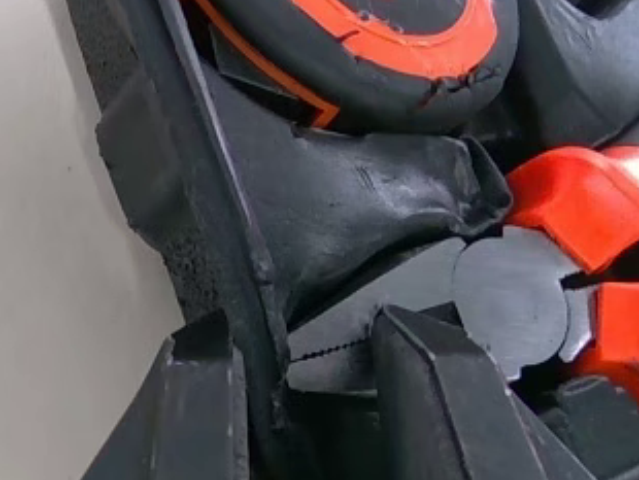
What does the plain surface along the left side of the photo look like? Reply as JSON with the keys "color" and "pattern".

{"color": "light grey or off-white", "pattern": "plain"}

Is the camera more than 7 cm away from the point at (223, 101)? (Y/N)

Y

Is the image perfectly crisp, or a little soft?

A little soft.

Determine whether the spot at pixel (122, 106) is positioned at a distance of less than 5.8 cm from the camera. (Y/N)

N

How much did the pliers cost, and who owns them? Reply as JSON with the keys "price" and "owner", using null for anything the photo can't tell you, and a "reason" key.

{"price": null, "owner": null, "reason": "The photo doesn't show what the pliers cost or who they belong to."}

Let me know the depth of the point at (378, 336). Answer in a sentence.

The point at (378, 336) is at a depth of 9.7 cm.

